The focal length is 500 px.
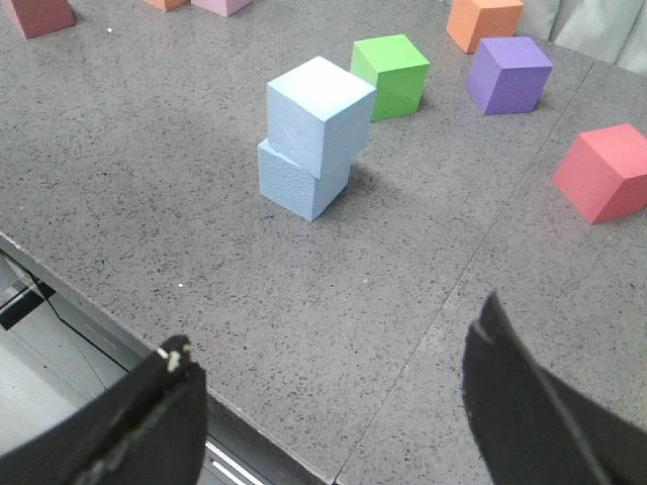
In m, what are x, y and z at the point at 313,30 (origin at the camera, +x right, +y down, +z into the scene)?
(-0.009, -0.263, 0.659)

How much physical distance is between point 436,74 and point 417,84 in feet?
0.328

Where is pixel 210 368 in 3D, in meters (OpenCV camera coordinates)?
(-0.077, 0.097, 0.352)

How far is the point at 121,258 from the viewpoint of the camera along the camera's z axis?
40.6 cm

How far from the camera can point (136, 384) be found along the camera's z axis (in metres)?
0.089

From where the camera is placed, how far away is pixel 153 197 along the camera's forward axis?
45.1cm

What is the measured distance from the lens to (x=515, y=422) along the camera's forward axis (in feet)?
0.288

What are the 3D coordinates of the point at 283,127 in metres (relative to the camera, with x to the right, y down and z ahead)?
(-0.029, -0.081, 0.390)

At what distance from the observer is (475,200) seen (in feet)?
1.570

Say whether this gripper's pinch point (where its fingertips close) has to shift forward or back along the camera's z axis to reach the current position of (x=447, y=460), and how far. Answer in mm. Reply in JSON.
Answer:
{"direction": "forward", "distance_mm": 207}

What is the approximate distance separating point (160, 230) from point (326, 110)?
7.03 inches

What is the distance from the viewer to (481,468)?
323 millimetres

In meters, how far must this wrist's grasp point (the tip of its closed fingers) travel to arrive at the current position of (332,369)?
0.251

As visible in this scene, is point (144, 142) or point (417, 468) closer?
point (417, 468)

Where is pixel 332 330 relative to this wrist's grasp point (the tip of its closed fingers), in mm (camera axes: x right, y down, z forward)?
(6, 44, 261)

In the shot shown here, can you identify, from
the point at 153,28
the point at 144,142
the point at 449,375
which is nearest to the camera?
the point at 449,375

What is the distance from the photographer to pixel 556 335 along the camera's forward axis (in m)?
0.389

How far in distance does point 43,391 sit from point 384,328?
1.039 meters

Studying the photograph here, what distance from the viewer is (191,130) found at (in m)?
0.513

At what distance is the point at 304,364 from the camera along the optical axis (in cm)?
35.9

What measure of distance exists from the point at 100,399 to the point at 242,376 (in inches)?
10.82

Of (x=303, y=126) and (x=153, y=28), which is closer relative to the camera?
(x=303, y=126)

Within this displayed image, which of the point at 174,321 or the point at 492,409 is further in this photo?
the point at 174,321

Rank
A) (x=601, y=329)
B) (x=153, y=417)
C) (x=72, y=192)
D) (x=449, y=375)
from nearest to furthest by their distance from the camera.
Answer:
1. (x=153, y=417)
2. (x=449, y=375)
3. (x=601, y=329)
4. (x=72, y=192)

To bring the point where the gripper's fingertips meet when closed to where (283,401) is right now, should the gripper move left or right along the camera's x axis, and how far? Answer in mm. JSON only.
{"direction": "left", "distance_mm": 28}

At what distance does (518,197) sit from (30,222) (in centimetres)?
44.0

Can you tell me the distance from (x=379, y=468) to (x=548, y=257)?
0.240m
